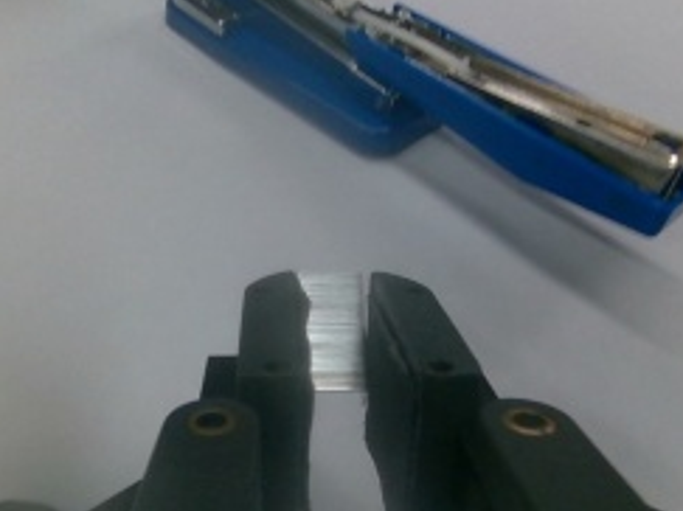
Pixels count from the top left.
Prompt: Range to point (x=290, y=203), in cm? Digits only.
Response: 20

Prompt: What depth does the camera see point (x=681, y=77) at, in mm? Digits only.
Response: 245

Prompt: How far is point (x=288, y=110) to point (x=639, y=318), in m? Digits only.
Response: 0.13

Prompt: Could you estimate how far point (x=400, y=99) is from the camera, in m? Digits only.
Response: 0.21

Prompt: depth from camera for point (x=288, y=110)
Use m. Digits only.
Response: 0.23

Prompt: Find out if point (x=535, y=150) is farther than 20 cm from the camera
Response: No.

